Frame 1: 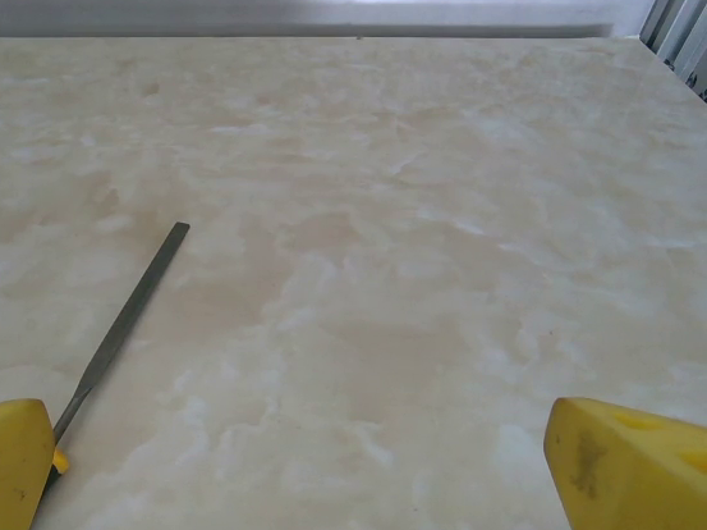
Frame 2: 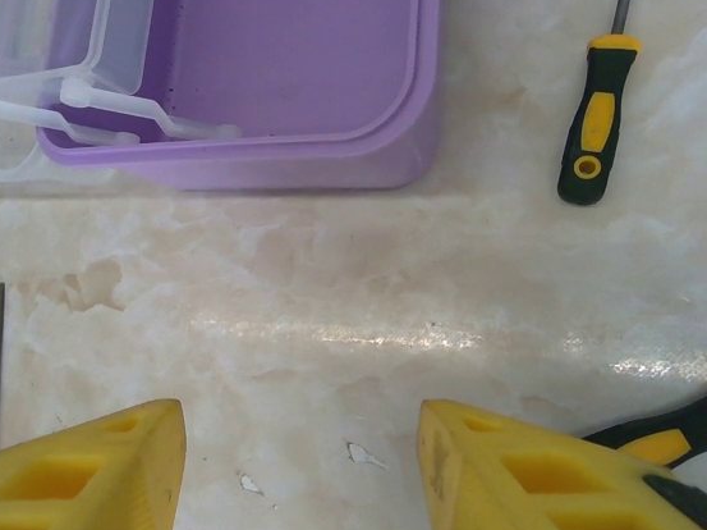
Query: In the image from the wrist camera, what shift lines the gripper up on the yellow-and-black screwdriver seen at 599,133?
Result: 0.104 metres right and 0.029 metres up, roughly.
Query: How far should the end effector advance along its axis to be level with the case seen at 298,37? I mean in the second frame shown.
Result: 0.188 metres.
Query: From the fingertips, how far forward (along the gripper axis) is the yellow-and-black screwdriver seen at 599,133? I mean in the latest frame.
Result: Roughly 0.102 metres.
